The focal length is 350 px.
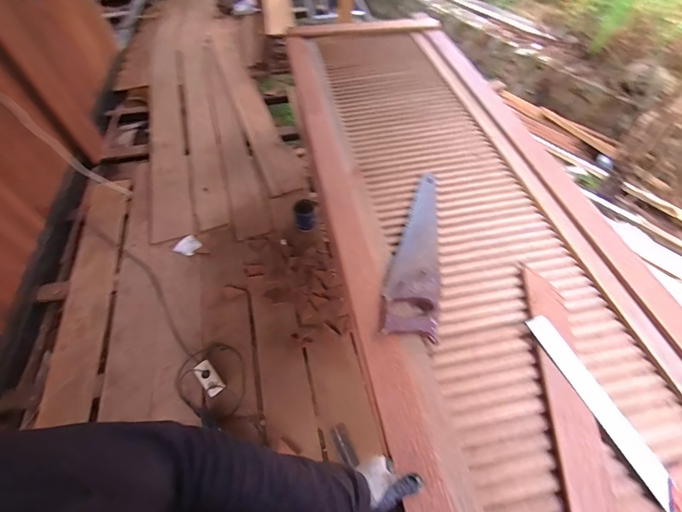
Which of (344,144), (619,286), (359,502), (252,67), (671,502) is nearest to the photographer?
(359,502)

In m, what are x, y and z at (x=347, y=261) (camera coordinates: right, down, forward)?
(0.012, 0.011, 0.718)

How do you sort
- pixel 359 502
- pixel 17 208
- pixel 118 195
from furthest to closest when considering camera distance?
pixel 118 195, pixel 17 208, pixel 359 502

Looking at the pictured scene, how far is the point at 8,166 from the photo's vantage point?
1.288 meters

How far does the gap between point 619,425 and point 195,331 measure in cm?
142.8

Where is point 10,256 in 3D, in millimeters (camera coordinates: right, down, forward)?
(-1303, 1, 1387)

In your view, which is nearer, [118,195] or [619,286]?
[619,286]

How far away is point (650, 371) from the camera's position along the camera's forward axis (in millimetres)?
598

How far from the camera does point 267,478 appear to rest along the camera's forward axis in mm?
389

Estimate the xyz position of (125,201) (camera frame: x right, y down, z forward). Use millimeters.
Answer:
(-1212, -305, 1979)

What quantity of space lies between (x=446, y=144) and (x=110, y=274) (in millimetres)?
1612

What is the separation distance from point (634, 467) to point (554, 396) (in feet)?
0.418

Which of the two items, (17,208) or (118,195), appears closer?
(17,208)

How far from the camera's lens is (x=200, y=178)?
6.809 feet

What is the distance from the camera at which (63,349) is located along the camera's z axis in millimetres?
1485

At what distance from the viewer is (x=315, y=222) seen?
5.620ft

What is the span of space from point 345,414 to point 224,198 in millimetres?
1284

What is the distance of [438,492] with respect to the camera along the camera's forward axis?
492 millimetres

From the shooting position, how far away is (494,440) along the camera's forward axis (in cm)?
54.6

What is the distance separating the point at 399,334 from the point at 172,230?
5.175 feet

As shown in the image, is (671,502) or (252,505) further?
(671,502)

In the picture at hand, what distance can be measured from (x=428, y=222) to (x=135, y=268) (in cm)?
149.9

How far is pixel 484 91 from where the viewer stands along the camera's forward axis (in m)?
1.301
